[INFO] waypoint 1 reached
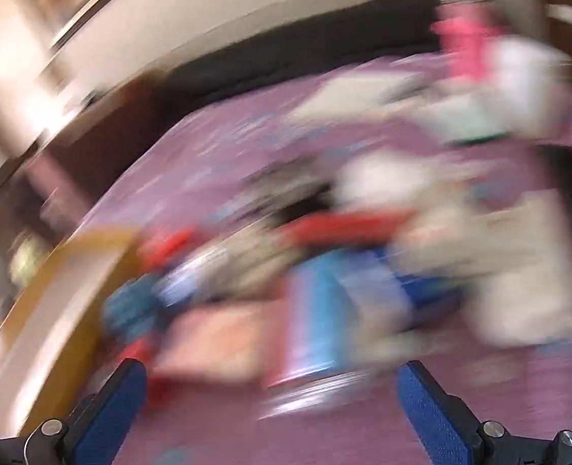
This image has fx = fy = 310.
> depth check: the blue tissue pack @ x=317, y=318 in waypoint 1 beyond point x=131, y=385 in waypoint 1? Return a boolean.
true
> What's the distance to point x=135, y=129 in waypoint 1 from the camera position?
1538 mm
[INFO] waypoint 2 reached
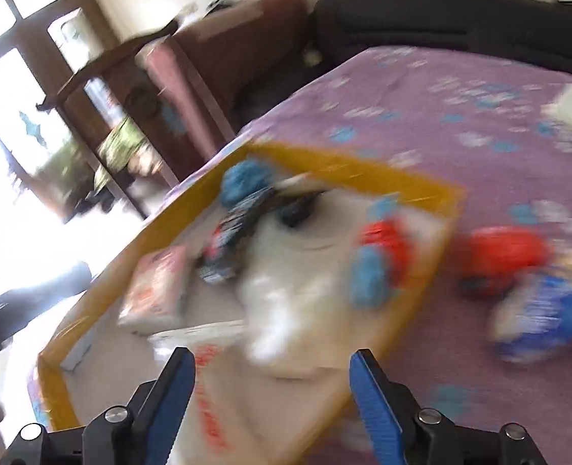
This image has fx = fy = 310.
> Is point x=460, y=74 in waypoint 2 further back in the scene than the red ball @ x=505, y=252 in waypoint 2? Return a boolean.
true
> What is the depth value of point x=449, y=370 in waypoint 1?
148 mm
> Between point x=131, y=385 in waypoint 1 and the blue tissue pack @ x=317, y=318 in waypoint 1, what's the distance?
105 mm
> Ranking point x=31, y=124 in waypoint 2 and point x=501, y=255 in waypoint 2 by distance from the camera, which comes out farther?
point x=31, y=124 in waypoint 2
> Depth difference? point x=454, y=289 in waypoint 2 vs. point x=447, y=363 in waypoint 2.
32 mm
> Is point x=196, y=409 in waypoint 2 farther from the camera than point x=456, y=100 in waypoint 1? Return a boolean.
false
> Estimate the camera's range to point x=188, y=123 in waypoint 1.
724 mm
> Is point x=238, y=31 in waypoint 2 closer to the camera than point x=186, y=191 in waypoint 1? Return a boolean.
false
